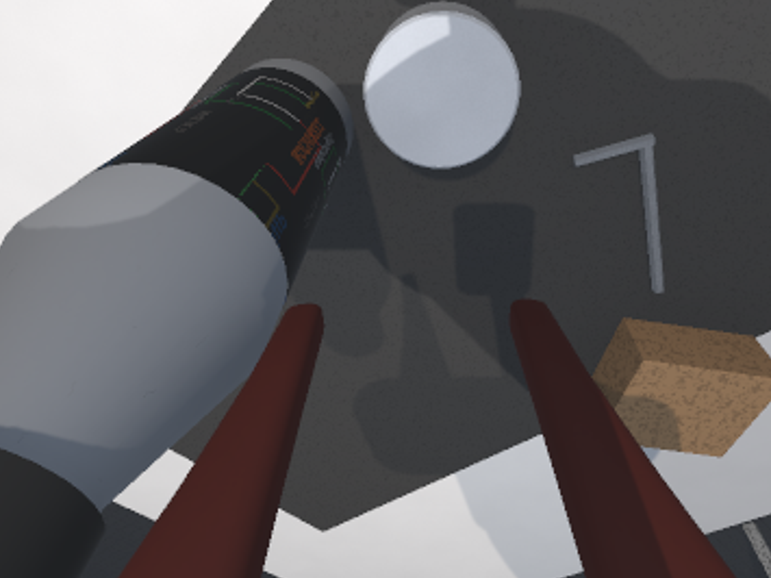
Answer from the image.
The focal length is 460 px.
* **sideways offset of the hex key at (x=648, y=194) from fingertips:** right: 94 mm
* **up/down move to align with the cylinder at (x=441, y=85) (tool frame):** up: 31 mm
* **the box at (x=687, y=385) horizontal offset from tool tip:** right: 124 mm
